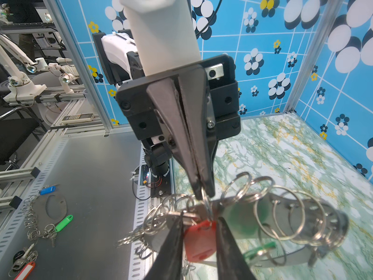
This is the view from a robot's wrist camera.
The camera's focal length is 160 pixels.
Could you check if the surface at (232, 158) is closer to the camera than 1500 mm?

yes

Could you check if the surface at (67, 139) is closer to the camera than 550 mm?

no

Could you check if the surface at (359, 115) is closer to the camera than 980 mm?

yes

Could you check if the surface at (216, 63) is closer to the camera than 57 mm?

no

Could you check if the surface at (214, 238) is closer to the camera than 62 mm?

no

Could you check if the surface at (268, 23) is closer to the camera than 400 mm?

no

